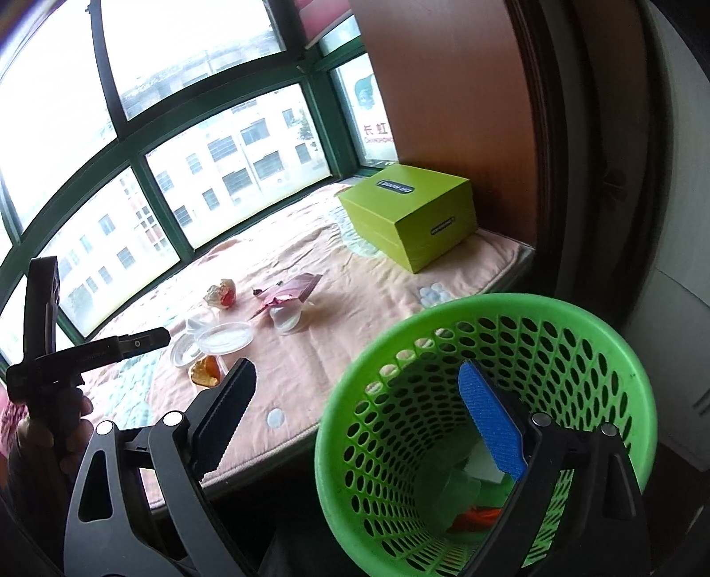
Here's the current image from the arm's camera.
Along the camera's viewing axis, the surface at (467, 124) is 317 mm out.
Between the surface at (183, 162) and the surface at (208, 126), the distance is 136 mm.
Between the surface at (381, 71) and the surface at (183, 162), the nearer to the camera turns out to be the surface at (381, 71).
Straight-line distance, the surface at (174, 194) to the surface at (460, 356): 884 mm.
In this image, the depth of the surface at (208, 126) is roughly 652 mm.
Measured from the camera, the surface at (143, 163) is 570 mm away.
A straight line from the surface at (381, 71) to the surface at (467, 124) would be 201 mm long.
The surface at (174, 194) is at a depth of 687 mm.
